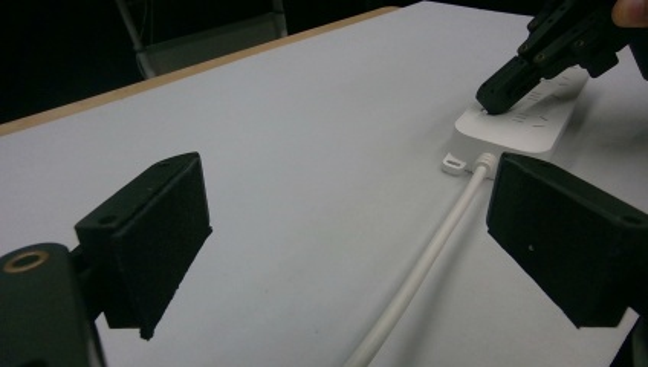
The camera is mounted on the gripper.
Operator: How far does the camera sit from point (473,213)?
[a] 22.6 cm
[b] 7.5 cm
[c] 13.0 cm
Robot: [a] 22.6 cm
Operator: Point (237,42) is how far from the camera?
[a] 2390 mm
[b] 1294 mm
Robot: [b] 1294 mm
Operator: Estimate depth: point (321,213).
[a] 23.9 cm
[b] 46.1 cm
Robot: [a] 23.9 cm
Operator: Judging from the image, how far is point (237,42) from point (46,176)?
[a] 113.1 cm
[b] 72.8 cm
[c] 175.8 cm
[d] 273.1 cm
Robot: [a] 113.1 cm
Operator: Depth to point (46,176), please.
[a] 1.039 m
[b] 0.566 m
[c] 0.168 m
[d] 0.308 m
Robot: [d] 0.308 m
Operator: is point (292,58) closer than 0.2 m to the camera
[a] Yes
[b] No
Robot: [b] No
